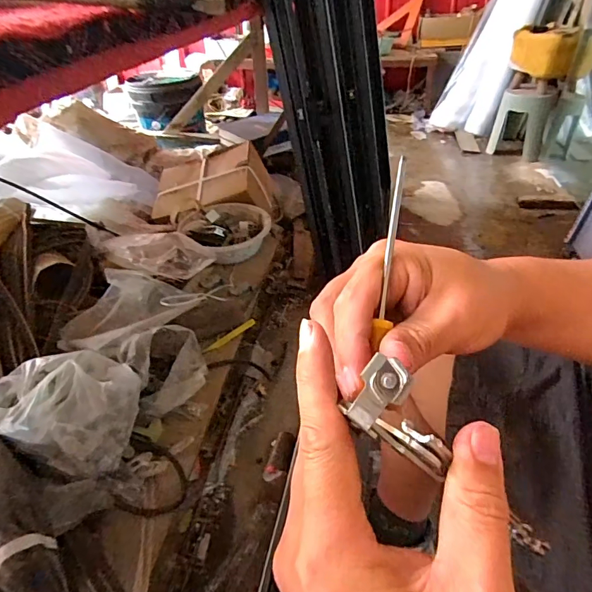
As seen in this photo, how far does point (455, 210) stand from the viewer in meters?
1.765

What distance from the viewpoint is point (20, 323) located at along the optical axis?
2.987ft

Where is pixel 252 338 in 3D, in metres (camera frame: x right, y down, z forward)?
(-0.121, 0.116, 1.219)

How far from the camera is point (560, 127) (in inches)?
84.12

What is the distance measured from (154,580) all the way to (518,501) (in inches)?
24.57

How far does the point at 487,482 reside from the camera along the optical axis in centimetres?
17.5

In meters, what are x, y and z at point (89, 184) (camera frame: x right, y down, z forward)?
(-0.650, -0.355, 1.377)

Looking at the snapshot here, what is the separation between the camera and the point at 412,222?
1.701m

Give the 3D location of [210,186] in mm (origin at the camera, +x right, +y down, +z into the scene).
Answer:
(-268, -350, 1367)

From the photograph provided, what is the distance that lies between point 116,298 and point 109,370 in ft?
0.945

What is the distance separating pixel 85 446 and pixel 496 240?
155.2 centimetres

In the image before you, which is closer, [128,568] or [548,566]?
[548,566]

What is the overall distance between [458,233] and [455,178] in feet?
1.769

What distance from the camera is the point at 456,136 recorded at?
2541mm

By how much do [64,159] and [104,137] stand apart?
38.4 centimetres

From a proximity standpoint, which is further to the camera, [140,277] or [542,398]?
[140,277]

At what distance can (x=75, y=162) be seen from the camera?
1.354m

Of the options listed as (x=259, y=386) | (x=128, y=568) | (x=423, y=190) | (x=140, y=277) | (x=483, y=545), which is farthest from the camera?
(x=423, y=190)

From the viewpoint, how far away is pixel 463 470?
177 millimetres

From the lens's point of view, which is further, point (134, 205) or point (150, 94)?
point (150, 94)

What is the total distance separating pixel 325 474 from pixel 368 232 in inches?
46.91

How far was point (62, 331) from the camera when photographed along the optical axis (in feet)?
2.954

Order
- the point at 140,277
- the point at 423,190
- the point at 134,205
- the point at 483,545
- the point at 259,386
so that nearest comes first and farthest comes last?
the point at 483,545
the point at 140,277
the point at 259,386
the point at 134,205
the point at 423,190
